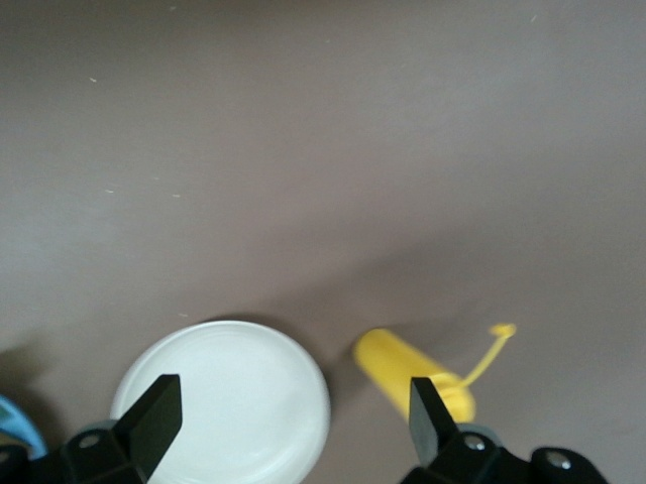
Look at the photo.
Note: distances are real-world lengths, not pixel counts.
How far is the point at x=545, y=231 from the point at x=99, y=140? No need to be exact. Approximately 48 centimeters.
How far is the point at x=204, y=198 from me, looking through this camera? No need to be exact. Approximately 37 centimeters.
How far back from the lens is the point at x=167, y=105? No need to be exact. Approximately 36 centimeters.
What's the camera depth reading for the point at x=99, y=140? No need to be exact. Approximately 35 centimeters.
